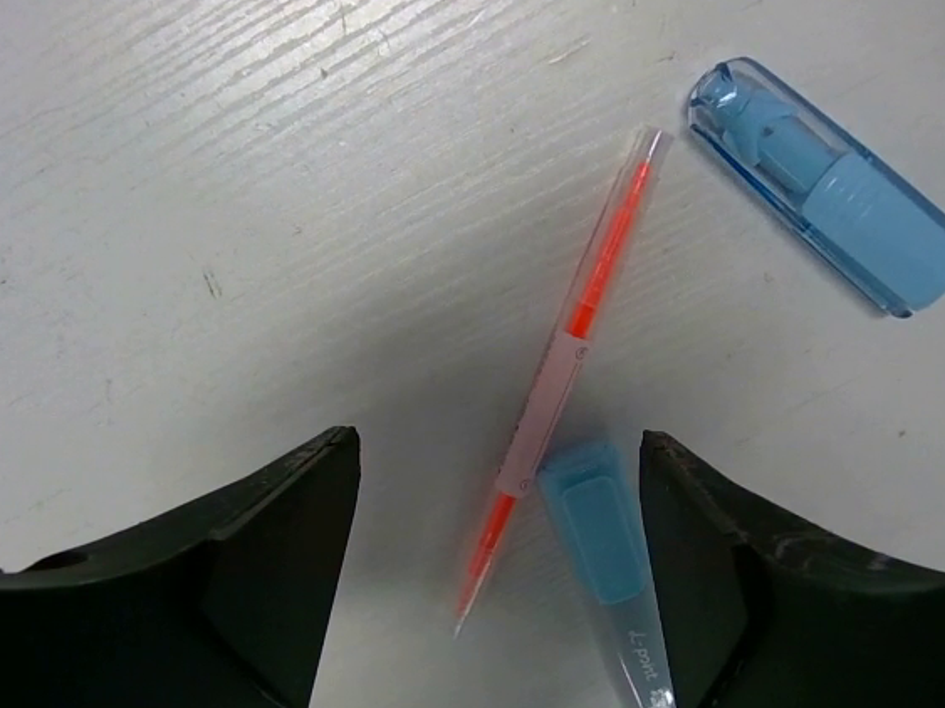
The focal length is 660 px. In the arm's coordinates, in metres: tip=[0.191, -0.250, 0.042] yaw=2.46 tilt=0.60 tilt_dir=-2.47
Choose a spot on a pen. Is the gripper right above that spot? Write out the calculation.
Pen: pixel (603, 566)
Spot straight below the gripper: (484, 397)
Offset right in the picture ≈ 0.032 m
Offset up in the picture ≈ -0.047 m
Picture right, in the arm's axes = (cos(yaw), sin(yaw)) = (cos(2.46), sin(2.46)) = (-0.777, 0.630)
Picture up, in the arm's axes = (-sin(yaw), cos(yaw)) = (-0.630, -0.777)
Move = offset right × picture right + offset up × picture up = 0.032 × (-0.777, 0.630) + (-0.047) × (-0.630, -0.777) = (0.005, 0.057) m
New position = tip + move = (0.191, -0.250) + (0.005, 0.057) = (0.196, -0.193) m
Length of the move = √(0.005² + 0.057²) = 0.057 m
Lined up (within 0.02 m)? 0.057 ≥ 0.02, so no
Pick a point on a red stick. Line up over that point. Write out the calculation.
Red stick: pixel (574, 339)
Spot straight below the gripper: (484, 397)
Offset right in the picture ≈ 0.025 m
Offset up in the picture ≈ 0.015 m
Picture right, in the arm's axes = (cos(yaw), sin(yaw)) = (cos(2.46), sin(2.46)) = (-0.777, 0.630)
Picture up, in the arm's axes = (-sin(yaw), cos(yaw)) = (-0.630, -0.777)
Move = offset right × picture right + offset up × picture up = 0.025 × (-0.777, 0.630) + 0.015 × (-0.630, -0.777) = (-0.029, 0.004) m
New position = tip + move = (0.191, -0.250) + (-0.029, 0.004) = (0.162, -0.246) m
Length of the move = √((-0.029)² + 0.004²) = 0.029 m
Lined up already (within 0.02 m)? 0.029 ≥ 0.02, so no
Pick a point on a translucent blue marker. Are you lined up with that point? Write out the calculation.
Translucent blue marker: pixel (830, 185)
Spot straight below the gripper: (484, 397)
Offset right in the picture ≈ 0.084 m
Offset up in the picture ≈ 0.055 m
Picture right, in the arm's axes = (cos(yaw), sin(yaw)) = (cos(2.46), sin(2.46)) = (-0.777, 0.630)
Picture up, in the arm's axes = (-sin(yaw), cos(yaw)) = (-0.630, -0.777)
Move = offset right × picture right + offset up × picture up = 0.084 × (-0.777, 0.630) + 0.055 × (-0.630, -0.777) = (-0.100, 0.010) m
New position = tip + move = (0.191, -0.250) + (-0.100, 0.010) = (0.091, -0.240) m
Length of the move = √((-0.100)² + 0.010²) = 0.100 m
Lined up (within 0.02 m)? 0.100 ≥ 0.02, so no
